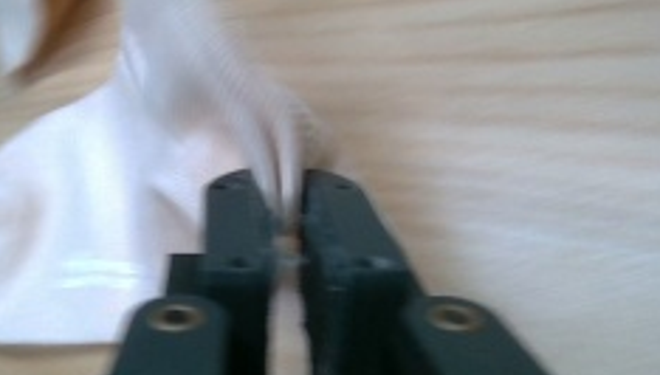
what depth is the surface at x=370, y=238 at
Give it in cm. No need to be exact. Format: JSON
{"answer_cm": 8}
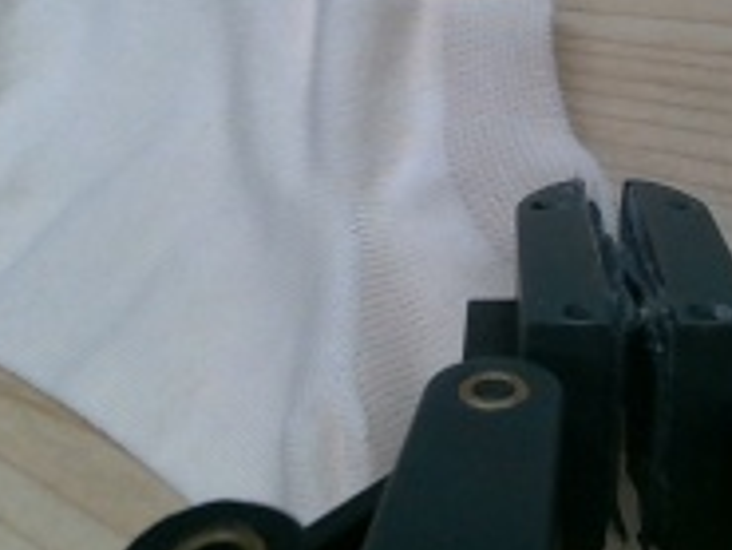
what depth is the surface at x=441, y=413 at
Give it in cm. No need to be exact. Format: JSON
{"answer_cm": 7}
